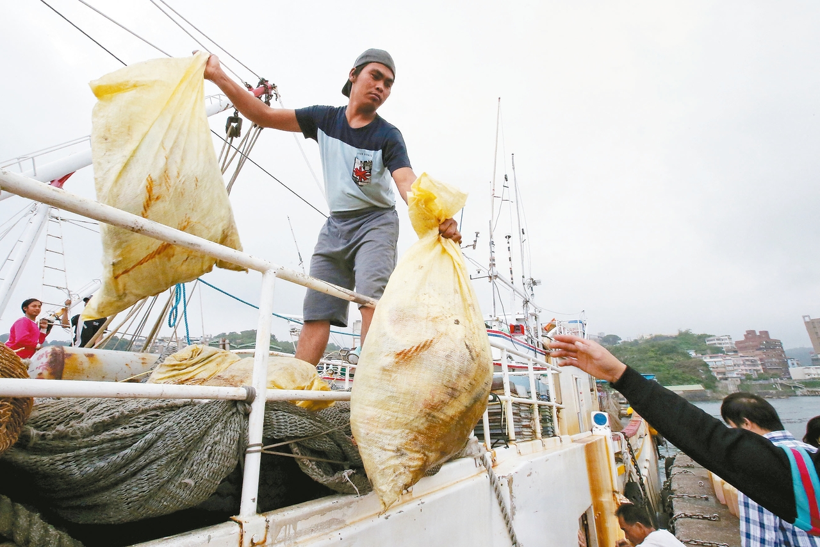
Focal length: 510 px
far object the man standing on boat @ (345,190) vs the yellow woven sack @ (421,356) - The man standing on boat.
the boat railing post @ (257,420) range from camera - 1.23 m.
the surface at (112,181) distance from lens - 1.33 m.
the gray baseball cap @ (369,59) distance to camera - 2.08 m.
the surface at (353,180) vs the surface at (180,458) farther - The surface at (353,180).
the surface at (243,442) range from camera - 1.22 m.
the boat railing post @ (257,420) / the man standing on boat @ (345,190) distance - 1.17 m.
